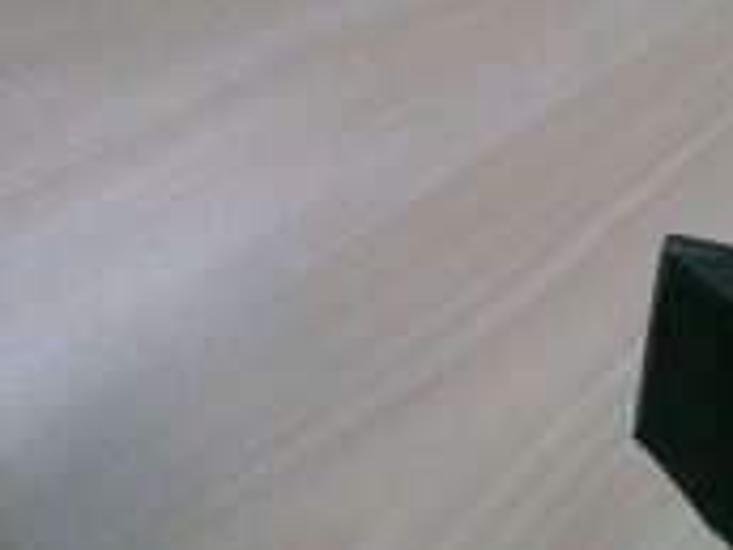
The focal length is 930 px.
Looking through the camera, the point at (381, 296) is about 6.5 inches away.
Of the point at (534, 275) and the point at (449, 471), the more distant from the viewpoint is the point at (534, 275).
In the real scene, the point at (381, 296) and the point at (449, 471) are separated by 1.2 inches, point to point.
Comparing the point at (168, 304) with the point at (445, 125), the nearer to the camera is the point at (168, 304).
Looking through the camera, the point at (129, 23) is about 6.7 inches away.
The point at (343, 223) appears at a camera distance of 6.7 inches.
